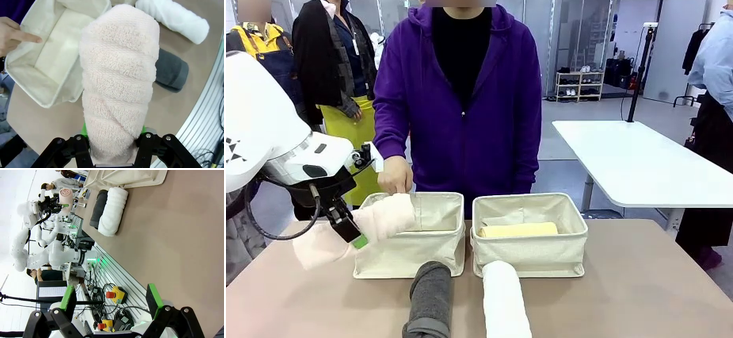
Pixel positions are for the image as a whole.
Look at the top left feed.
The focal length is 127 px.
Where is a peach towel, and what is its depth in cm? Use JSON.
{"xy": [119, 80], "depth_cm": 8.5}
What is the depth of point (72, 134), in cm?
38.2
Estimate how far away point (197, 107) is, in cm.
45.9
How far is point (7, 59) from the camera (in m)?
0.271
